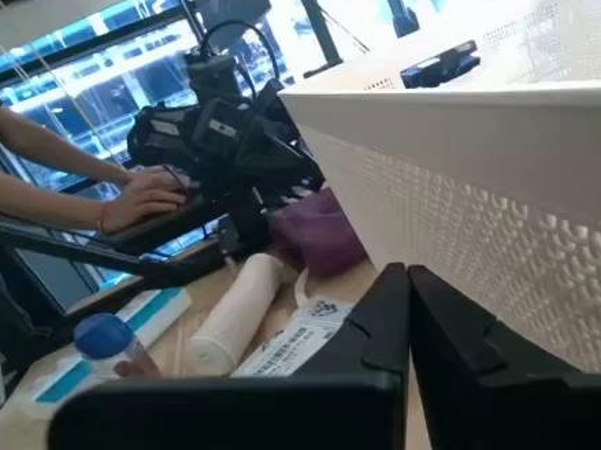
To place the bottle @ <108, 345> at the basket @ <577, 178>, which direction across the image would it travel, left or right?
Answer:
right
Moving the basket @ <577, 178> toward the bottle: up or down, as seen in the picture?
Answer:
down
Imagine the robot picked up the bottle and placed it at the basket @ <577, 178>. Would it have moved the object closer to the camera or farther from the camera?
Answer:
closer
